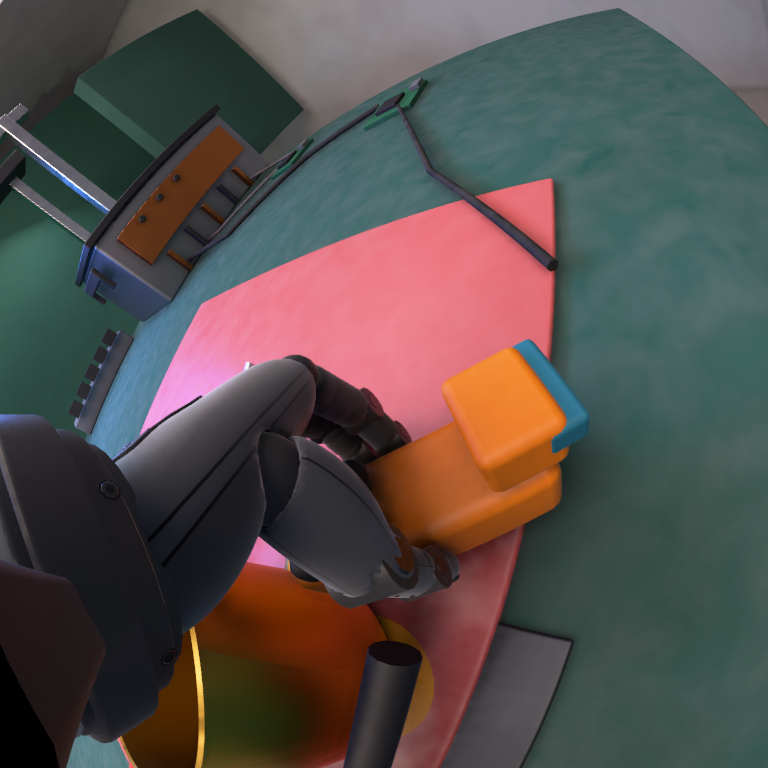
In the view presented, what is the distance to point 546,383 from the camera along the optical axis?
120 millimetres

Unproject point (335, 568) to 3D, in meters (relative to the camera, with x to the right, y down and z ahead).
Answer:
(-0.013, 0.049, 0.087)

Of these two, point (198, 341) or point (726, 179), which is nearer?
point (726, 179)

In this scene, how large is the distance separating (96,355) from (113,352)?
0.087 metres

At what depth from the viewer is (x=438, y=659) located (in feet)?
0.499

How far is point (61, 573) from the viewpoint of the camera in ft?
0.093

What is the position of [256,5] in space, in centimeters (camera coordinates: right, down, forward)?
(-81.0, -240.5, 131.4)

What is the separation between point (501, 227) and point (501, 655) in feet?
0.958

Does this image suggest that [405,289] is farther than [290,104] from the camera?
No

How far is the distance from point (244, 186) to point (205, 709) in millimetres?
1500

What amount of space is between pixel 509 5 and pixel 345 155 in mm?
1767

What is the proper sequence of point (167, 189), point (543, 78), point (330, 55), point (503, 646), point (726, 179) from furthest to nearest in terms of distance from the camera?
point (330, 55) → point (167, 189) → point (543, 78) → point (726, 179) → point (503, 646)

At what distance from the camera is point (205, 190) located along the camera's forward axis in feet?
3.466

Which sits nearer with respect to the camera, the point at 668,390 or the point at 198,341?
the point at 668,390

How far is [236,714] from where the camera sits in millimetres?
84

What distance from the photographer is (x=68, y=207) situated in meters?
1.635

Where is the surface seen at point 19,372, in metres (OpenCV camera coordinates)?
(-2.287, -0.072, 1.476)

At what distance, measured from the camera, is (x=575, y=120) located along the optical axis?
295 millimetres

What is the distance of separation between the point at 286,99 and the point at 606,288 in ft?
8.710

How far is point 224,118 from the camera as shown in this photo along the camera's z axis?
62.22 inches

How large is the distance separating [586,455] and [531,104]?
465mm

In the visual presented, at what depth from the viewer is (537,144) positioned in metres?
0.312

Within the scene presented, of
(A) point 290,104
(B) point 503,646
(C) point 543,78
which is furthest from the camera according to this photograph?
(A) point 290,104
